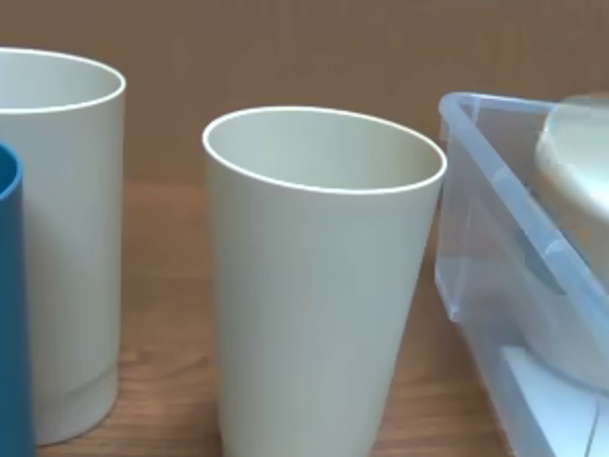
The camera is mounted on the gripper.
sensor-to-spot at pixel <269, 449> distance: 10.8 in
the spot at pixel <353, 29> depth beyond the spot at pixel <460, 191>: 5.1 in
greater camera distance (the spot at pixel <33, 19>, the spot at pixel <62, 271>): The spot at pixel <33, 19>
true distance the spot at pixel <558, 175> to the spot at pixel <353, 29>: 10.0 in
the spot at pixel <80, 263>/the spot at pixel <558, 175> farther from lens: The spot at pixel <558, 175>
